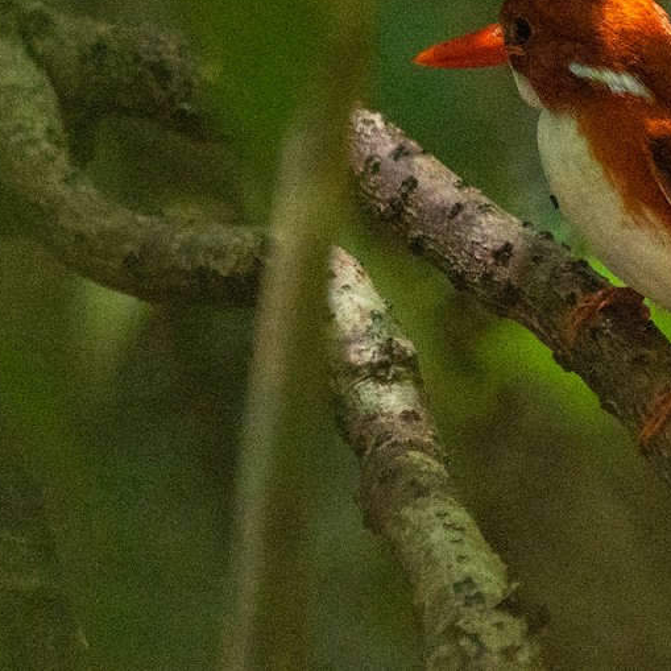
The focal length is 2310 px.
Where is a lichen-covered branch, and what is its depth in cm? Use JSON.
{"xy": [419, 491], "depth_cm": 41.9}
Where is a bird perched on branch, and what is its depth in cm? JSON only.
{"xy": [653, 177], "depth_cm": 48.4}
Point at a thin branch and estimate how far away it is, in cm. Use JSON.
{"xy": [71, 195], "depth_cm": 46.8}
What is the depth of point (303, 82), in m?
0.229
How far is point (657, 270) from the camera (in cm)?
48.4
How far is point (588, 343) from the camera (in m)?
0.470
